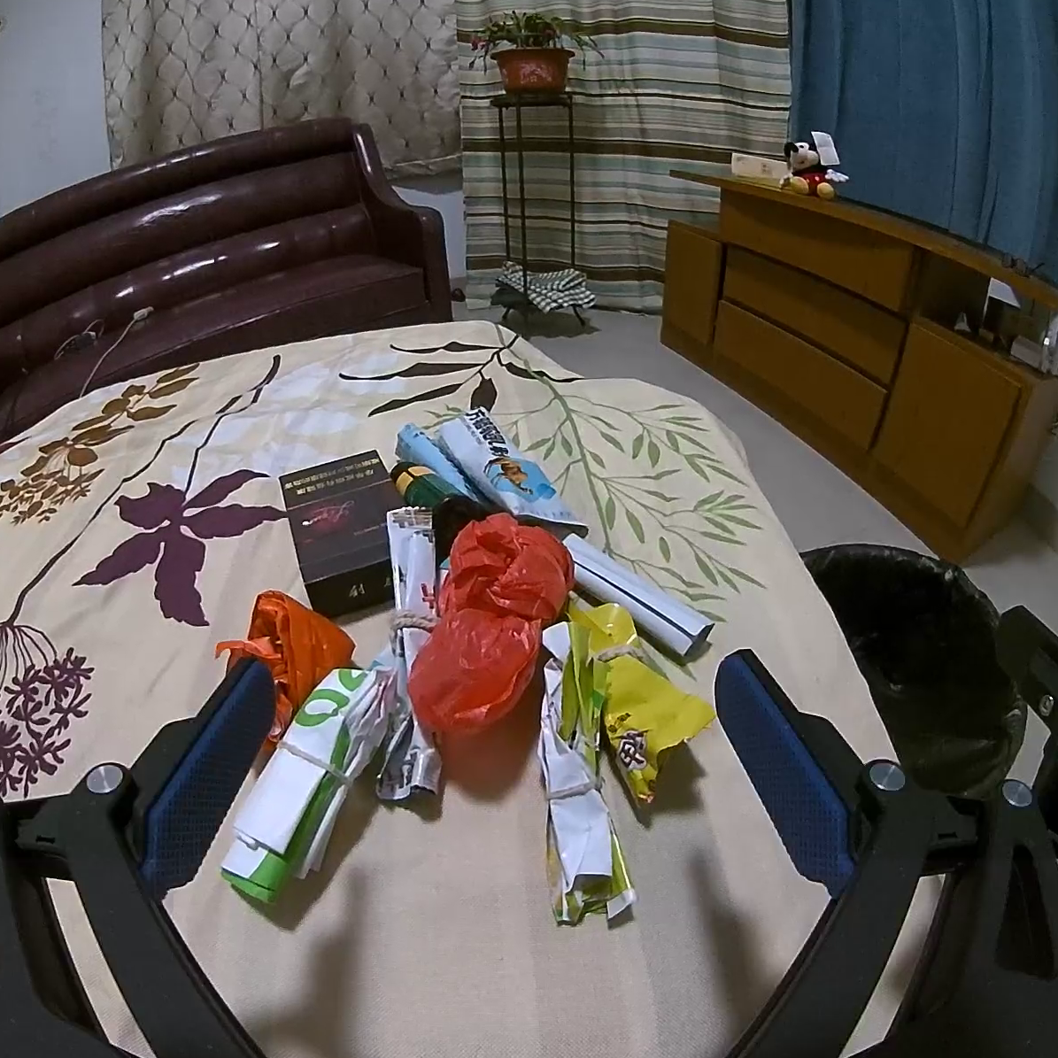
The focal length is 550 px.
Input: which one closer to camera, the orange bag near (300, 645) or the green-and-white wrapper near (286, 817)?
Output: That's the green-and-white wrapper.
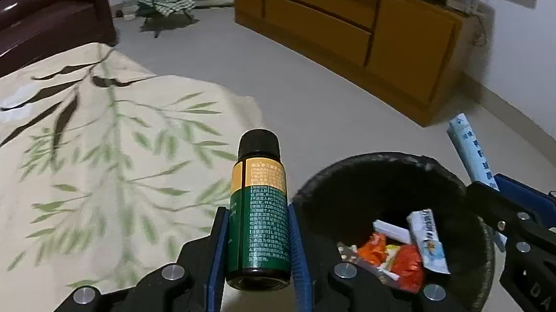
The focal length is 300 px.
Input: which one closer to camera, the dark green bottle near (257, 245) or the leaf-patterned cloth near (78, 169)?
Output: That's the dark green bottle.
